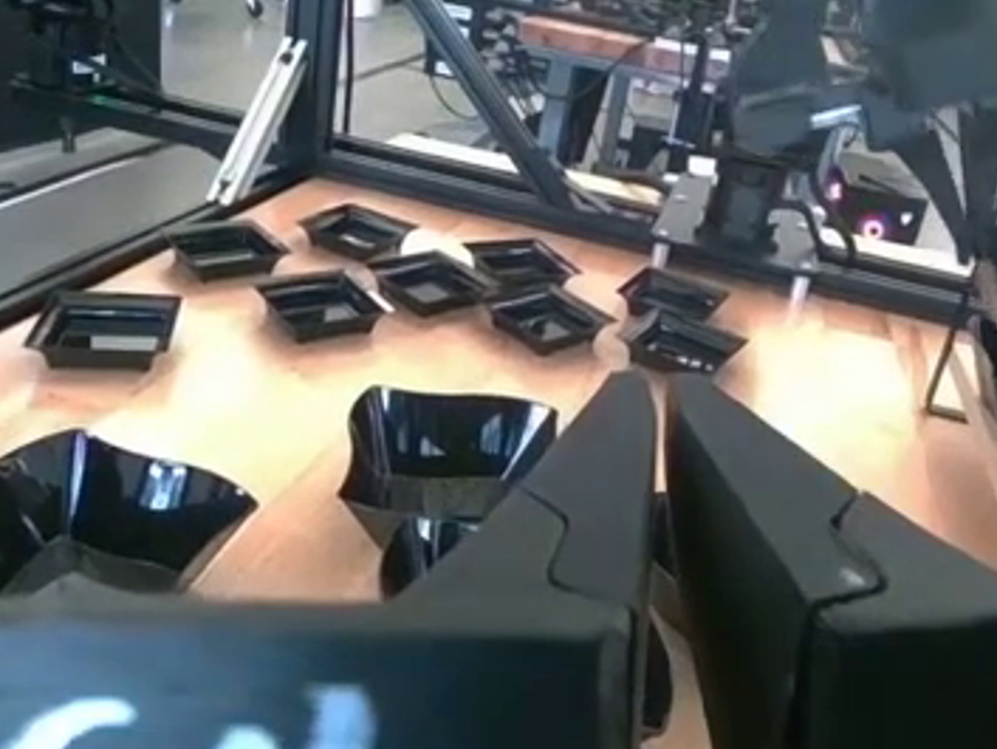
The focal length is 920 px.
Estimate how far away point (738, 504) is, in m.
0.076
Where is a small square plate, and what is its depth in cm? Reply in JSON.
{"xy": [100, 332], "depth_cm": 44.9}
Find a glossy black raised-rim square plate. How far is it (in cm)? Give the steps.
Pixel: (224, 250)
Edge pixels: (177, 255), (281, 245)
Size in pixels = √((281 - 177)² + (255 - 245)²) = 104 px
Physical size ≈ 6.1 cm
Distance from the camera = focal length · physical size / size in pixels = 920 · 6.1 / 104 = 54.0 cm
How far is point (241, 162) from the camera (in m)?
0.664
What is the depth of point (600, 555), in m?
0.064
